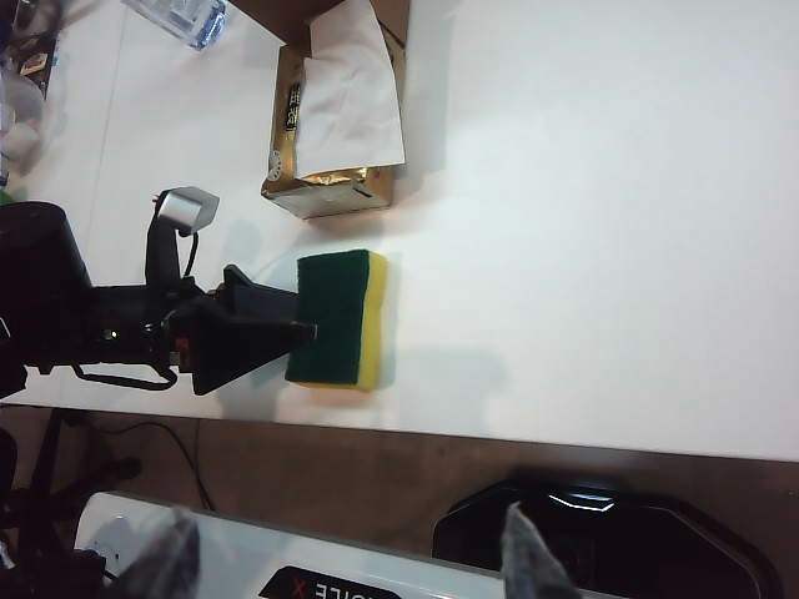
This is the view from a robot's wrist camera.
Operator: Quick sanity check: is the sponge closer than 70 cm to the end effector tips?
[A] No [B] Yes
Robot: B
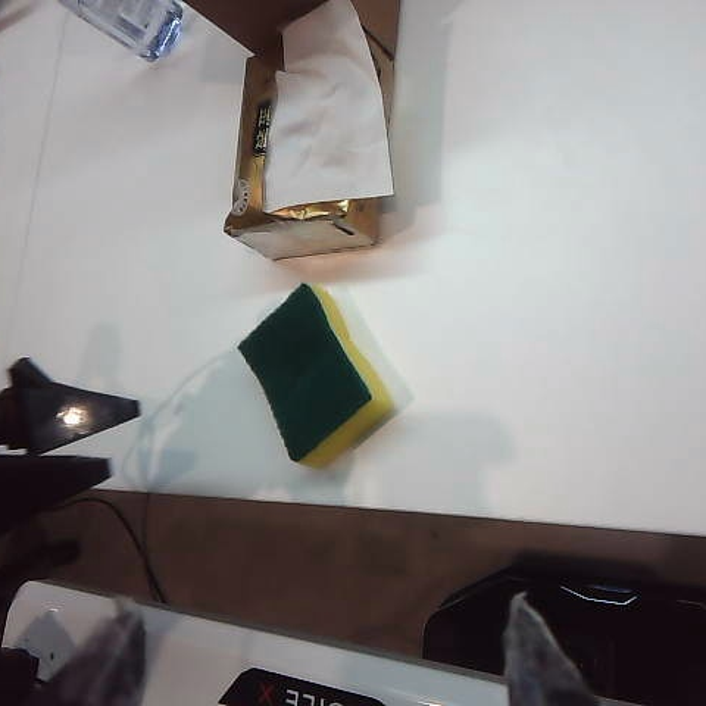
Operator: Quick sanity check: is the tissue pack at (311, 163) closer than 20 cm to the end effector tips?
[A] No [B] Yes
Robot: A
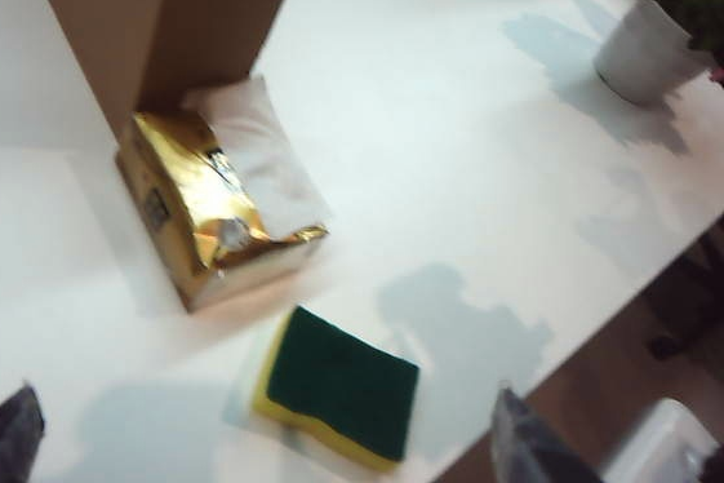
Operator: Quick sanity check: is the sponge at (336, 386) closer than 20 cm to the end effector tips?
[A] No [B] Yes
Robot: A
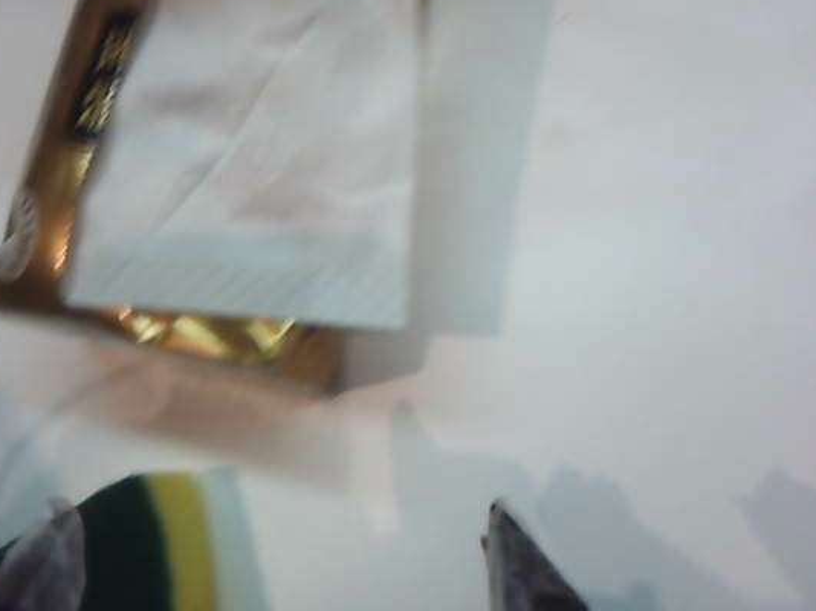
Operator: Quick sanity check: is the sponge at (144, 550) closer than 17 cm to the end effector tips?
[A] Yes [B] No
Robot: A
